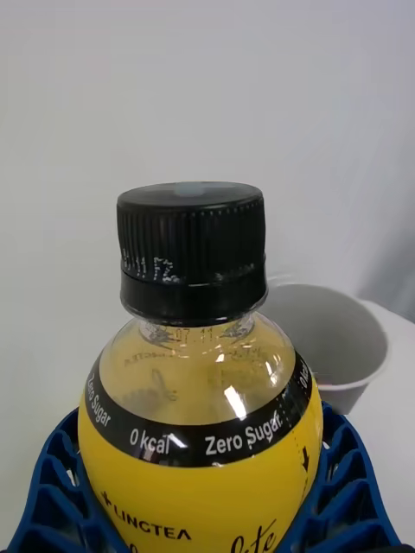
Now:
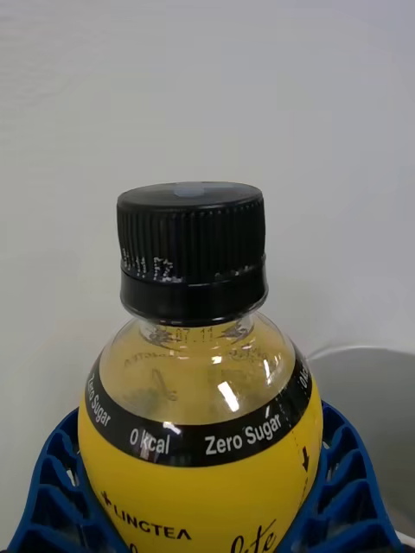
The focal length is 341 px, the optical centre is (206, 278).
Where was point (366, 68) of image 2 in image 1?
[308, 90]
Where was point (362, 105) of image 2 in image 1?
[305, 116]
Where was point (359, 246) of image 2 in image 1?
[298, 212]
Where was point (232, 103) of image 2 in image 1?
[214, 124]
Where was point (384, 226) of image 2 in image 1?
[318, 198]
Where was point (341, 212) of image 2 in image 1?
[286, 189]
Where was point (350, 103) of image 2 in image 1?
[296, 115]
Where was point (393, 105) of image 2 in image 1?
[329, 113]
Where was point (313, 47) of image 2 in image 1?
[270, 82]
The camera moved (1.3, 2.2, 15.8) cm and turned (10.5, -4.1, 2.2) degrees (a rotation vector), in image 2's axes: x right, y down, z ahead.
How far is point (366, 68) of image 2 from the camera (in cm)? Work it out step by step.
Same point in image 1: (308, 90)
Lens distortion: small
With the camera's turn undone = (308, 90) rotated by (-10.5, 4.1, -2.2) degrees = (320, 158)
Parallax in y = 158 − 68 = 90 px
Pixels from centre = 158 − 278 = -120 px
Depth = (focal length × move down − pixels from centre × move ahead) ÷ parallax = (341 × 2.2 − (-120) × 15.8) ÷ 90 = (750.2 − (-1896)) ÷ 90 = 2646.2 ÷ 90 = 29.4 cm
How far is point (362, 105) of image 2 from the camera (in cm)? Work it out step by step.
Same point in image 1: (305, 116)
Lens distortion: small
With the camera's turn undone = (305, 116) rotated by (-10.5, 4.1, -2.2) degrees = (320, 181)
Parallax in y = 181 − 105 = 76 px
Pixels from centre = 181 − 278 = -97 px
Depth = (focal length × move down − pixels from centre × move ahead) ÷ parallax = (341 × 2.2 − (-97) × 15.8) ÷ 76 = (750.2 − (-1532.6)) ÷ 76 = 2282.8 ÷ 76 = 30.0 cm
